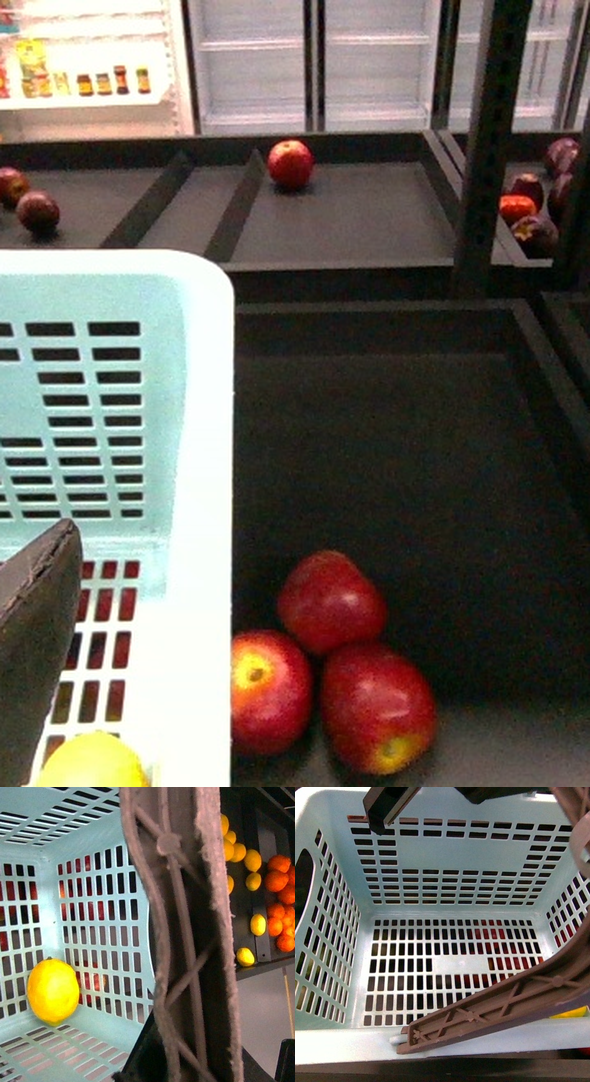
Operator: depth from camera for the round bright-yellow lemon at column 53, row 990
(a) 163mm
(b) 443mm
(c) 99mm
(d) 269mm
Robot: d
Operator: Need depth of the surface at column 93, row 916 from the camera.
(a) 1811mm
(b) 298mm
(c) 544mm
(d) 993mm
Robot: b
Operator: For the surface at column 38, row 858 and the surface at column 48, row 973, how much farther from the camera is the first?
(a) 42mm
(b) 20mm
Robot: a
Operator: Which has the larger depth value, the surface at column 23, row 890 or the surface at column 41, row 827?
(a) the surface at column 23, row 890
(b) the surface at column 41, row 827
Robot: a
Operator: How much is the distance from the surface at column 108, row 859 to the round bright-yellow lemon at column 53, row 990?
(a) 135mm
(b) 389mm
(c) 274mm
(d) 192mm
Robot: a
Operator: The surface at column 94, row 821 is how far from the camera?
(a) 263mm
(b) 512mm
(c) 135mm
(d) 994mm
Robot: a
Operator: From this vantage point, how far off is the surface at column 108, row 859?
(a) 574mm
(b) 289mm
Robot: b
